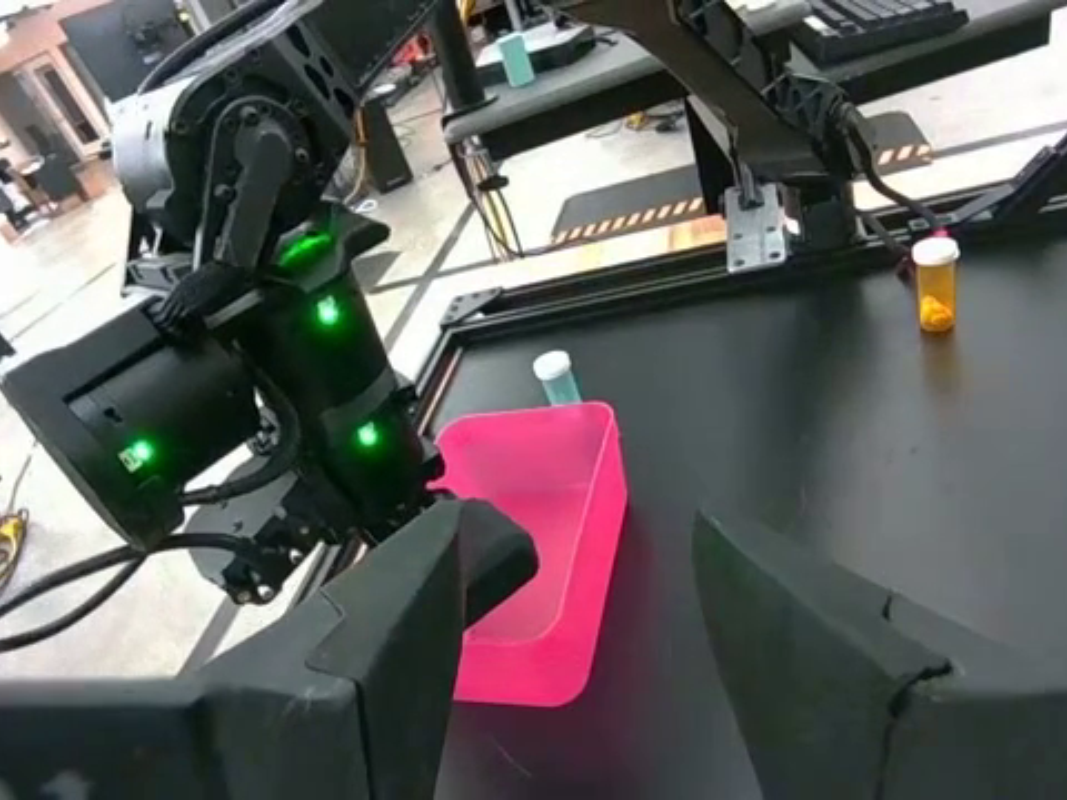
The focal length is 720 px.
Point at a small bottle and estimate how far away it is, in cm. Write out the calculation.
Position in the image: (939, 252)
Edge pixels: (935, 236), (935, 332)
Size in the image = 332 - 236 = 96 px
Physical size: about 6.7 cm
Distance from the camera = focal length * physical size / size in the image = 720 * 6.7 / 96 = 50.2 cm
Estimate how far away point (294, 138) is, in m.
0.24
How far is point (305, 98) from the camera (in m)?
0.25
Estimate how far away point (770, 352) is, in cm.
56.2
